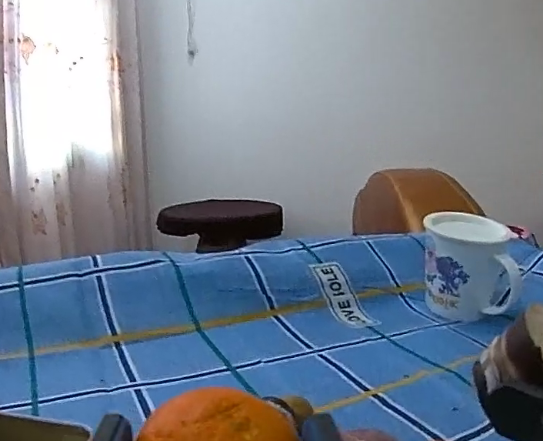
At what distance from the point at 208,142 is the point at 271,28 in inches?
29.41

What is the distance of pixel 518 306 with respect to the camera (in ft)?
1.522

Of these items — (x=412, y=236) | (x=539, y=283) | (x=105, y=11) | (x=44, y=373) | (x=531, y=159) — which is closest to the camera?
(x=44, y=373)

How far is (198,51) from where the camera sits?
2.549 m

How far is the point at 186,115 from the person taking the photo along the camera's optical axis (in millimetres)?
2610

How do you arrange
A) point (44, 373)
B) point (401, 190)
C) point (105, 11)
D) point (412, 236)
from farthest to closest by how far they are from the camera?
point (105, 11)
point (401, 190)
point (412, 236)
point (44, 373)

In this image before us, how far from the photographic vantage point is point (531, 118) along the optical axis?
95.50 inches

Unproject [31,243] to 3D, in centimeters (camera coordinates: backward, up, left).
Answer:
(-156.0, -6.0, 87.2)

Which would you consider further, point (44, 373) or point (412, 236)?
point (412, 236)

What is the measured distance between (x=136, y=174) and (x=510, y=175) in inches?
82.70

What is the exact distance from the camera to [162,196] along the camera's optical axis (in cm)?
266.7

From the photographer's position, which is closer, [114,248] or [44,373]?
[44,373]

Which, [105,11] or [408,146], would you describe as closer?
[105,11]

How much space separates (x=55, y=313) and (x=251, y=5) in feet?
8.106

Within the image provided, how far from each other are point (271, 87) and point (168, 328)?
230.0 centimetres

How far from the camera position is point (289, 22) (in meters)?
2.480

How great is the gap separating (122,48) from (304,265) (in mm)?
2198

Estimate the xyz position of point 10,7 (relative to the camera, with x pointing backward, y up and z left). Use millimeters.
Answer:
(-1369, 808, 880)

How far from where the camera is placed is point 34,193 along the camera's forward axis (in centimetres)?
160.7

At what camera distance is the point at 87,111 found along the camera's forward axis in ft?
6.730

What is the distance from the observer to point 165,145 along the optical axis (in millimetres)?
2636

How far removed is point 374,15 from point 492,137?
93.8 cm

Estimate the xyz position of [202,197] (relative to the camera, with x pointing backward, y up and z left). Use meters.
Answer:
(-2.661, 0.134, 0.388)
